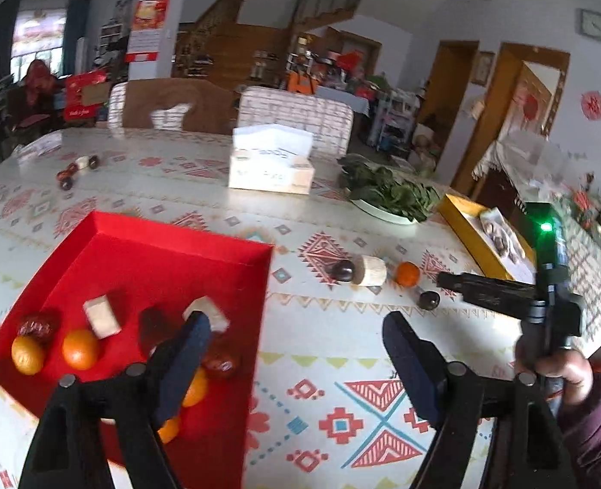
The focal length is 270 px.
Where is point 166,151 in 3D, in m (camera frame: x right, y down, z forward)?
(-0.290, -0.201, 0.496)

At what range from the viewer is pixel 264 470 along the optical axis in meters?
0.13

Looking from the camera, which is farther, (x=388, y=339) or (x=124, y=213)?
(x=124, y=213)

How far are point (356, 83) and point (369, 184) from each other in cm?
262.4

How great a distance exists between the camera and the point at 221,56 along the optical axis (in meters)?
2.93

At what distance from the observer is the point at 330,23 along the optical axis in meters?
3.31

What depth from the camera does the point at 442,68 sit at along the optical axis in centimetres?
276.7

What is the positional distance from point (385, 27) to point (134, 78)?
4.06 m

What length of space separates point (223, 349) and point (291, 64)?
2.91 metres

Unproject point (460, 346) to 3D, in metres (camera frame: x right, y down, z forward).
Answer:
(0.193, 0.122, 0.259)

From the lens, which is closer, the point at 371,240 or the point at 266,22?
the point at 371,240

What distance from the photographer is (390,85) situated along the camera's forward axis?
13.051 ft

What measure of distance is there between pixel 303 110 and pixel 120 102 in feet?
2.21

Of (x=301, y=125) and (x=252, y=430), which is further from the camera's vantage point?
(x=301, y=125)

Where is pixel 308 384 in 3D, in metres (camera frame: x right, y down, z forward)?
(0.007, 0.117, 0.199)

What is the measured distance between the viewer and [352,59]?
2.50 m

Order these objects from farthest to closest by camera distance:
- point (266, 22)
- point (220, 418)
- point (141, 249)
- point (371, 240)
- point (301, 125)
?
point (266, 22), point (301, 125), point (371, 240), point (141, 249), point (220, 418)

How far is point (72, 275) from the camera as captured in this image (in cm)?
20.7

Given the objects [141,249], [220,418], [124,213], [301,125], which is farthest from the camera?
[301,125]

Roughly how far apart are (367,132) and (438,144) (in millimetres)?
1201

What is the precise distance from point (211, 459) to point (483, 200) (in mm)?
1981

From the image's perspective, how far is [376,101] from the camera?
11.656 feet

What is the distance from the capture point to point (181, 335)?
89 mm
